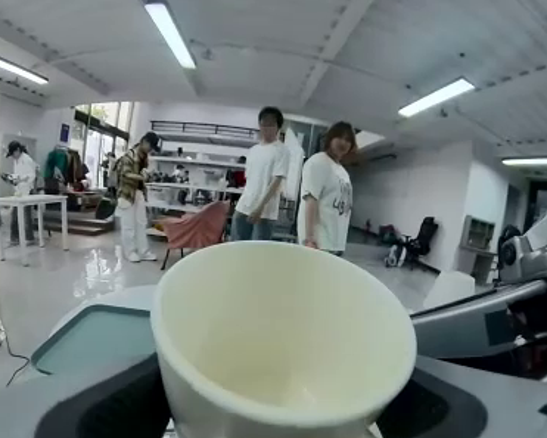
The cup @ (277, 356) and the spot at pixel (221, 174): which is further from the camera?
That would be the spot at pixel (221, 174).
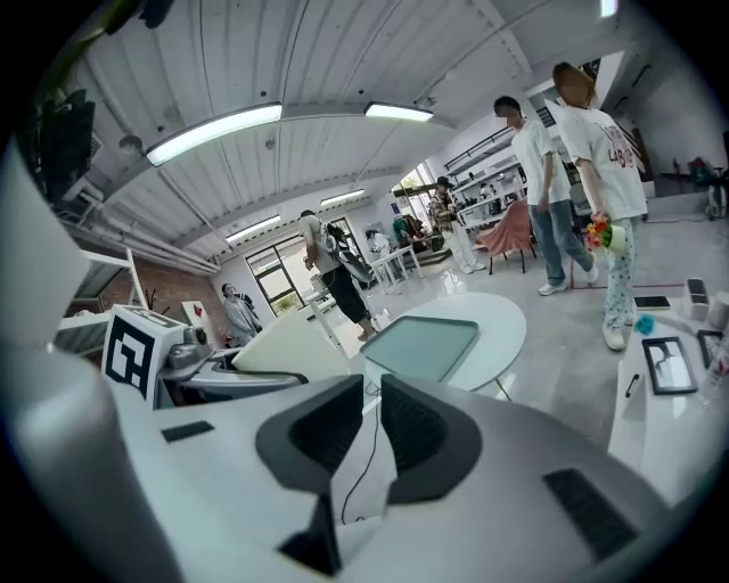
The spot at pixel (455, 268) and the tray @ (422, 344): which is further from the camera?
That would be the spot at pixel (455, 268).
